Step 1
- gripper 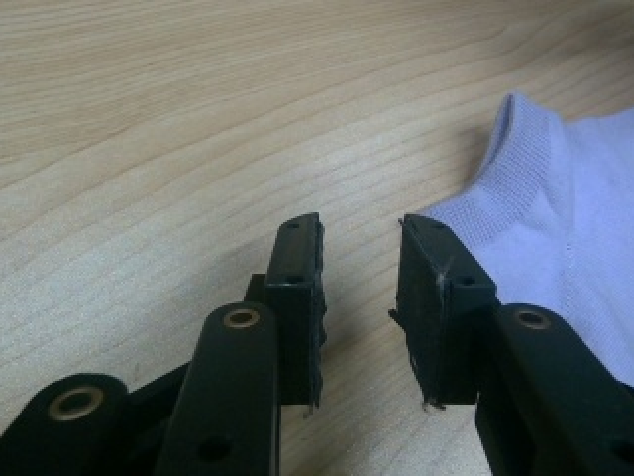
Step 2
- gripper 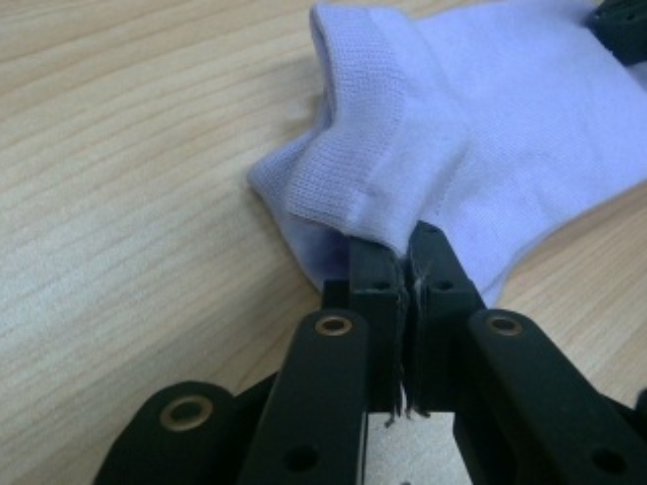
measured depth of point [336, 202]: 9.4 cm
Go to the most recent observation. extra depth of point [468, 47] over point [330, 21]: 4.1 cm
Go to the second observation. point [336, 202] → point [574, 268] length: 9.5 cm
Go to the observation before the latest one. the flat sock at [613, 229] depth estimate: 14.4 cm
